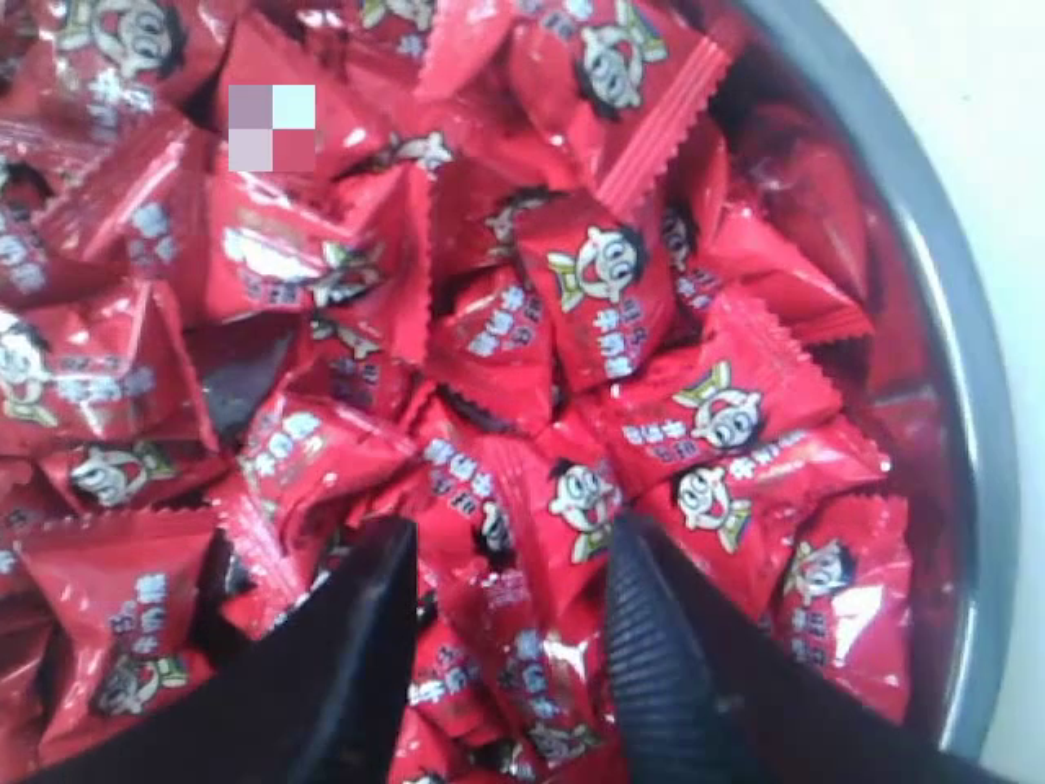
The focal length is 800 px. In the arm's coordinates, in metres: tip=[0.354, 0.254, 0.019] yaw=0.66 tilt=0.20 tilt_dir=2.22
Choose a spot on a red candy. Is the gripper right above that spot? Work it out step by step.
Red candy: pixel (843, 613)
Going straight down, the gripper lands at: (515, 558)
Offset right in the picture ≈ 0.053 m
Offset up in the picture ≈ -0.010 m
Picture right, in the arm's axes = (cos(yaw), sin(yaw)) = (cos(0.66), sin(0.66)) = (0.790, 0.613)
Picture up, in the arm's axes = (-sin(yaw), cos(yaw)) = (-0.613, 0.790)
Move = offset right × picture right + offset up × picture up = 0.053 × (0.790, 0.613) + (-0.010) × (-0.613, 0.790) = (0.048, 0.025) m
Target = tip + move = (0.354, 0.254) + (0.048, 0.025) = (0.402, 0.279) m
Length of the move = √(0.048² + 0.025²) = 0.054 m
Lined up (within 0.02 m)? 0.054 ≥ 0.02, so no
